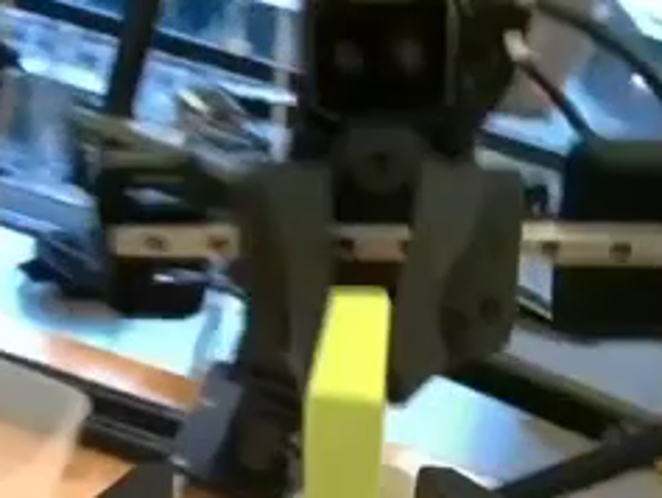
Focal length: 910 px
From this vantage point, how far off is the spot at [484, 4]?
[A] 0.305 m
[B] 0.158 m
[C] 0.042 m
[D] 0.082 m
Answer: A
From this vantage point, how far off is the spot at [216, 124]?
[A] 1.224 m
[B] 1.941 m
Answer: A
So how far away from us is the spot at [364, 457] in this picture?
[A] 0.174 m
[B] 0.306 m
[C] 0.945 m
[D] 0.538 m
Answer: A
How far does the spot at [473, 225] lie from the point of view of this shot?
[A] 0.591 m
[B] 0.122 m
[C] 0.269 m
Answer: C
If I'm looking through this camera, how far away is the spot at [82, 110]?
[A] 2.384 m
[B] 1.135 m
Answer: B
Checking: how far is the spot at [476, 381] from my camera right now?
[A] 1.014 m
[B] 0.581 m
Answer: A
